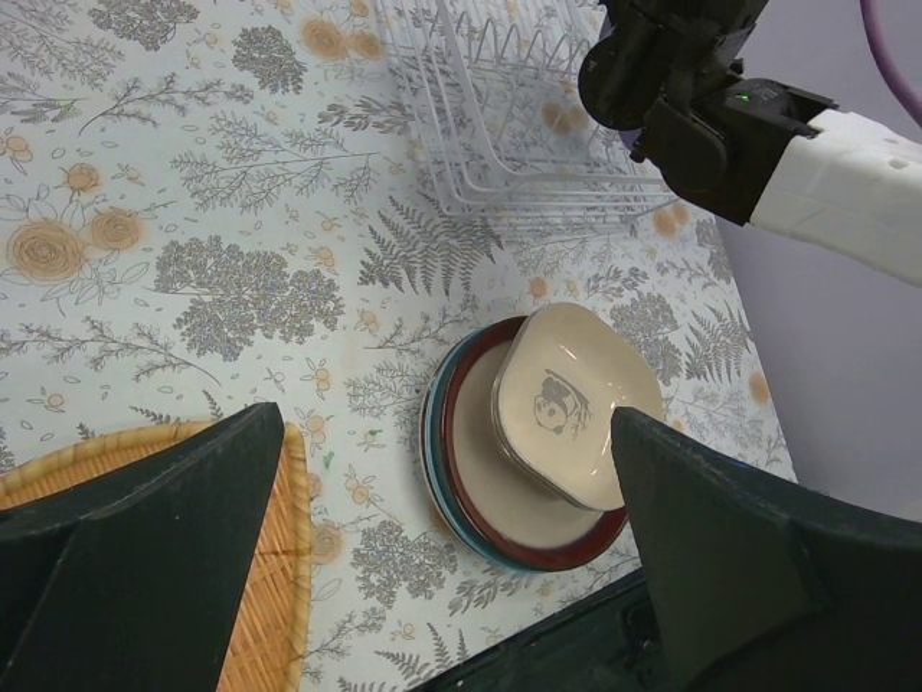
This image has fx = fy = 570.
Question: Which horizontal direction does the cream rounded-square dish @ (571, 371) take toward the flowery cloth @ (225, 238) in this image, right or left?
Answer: left

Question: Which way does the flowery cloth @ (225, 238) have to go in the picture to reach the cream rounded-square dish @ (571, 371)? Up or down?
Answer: down

